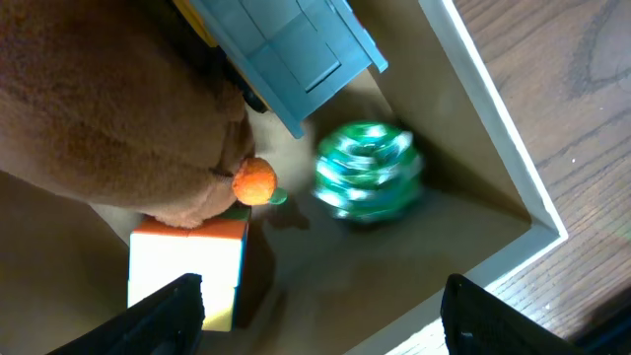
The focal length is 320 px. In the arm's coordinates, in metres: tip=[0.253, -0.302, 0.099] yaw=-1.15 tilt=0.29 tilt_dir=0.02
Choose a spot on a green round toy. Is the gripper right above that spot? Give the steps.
Green round toy: at (369, 164)
Going straight down, the gripper lands at: (295, 200)
Gap right in the image ≈ 0.040 m
Gap up in the image ≈ 0.025 m
Image right, in the arm's axes = (cos(yaw), sin(yaw)) = (cos(-1.15), sin(-1.15)) = (0.408, -0.913)
Image up, in the arm's axes = (-sin(yaw), cos(yaw)) = (0.913, 0.408)
Move = gap right * image right + gap up * image up = 0.040 * (0.408, -0.913) + 0.025 * (0.913, 0.408) = (0.039, -0.026) m
Target = tip + move = (0.253, -0.302) + (0.039, -0.026) = (0.292, -0.328) m
Length of the move = sqrt(0.039^2 + (-0.026)^2) = 0.047 m
Lined up (within 0.02 m)? 0.047 >= 0.02, so no
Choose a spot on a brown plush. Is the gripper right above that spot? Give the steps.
Brown plush: at (121, 128)
Going straight down, the gripper lands at: (295, 200)
Gap right in the image ≈ -0.062 m
Gap up in the image ≈ 0.046 m
Image right, in the arm's axes = (cos(yaw), sin(yaw)) = (cos(-1.15), sin(-1.15)) = (0.408, -0.913)
Image up, in the arm's axes = (-sin(yaw), cos(yaw)) = (0.913, 0.408)
Move = gap right * image right + gap up * image up = -0.062 * (0.408, -0.913) + 0.046 * (0.913, 0.408) = (0.017, 0.075) m
Target = tip + move = (0.253, -0.302) + (0.017, 0.075) = (0.270, -0.227) m
Length of the move = sqrt(0.017^2 + 0.075^2) = 0.077 m
Lined up (within 0.02 m)? 0.077 >= 0.02, so no
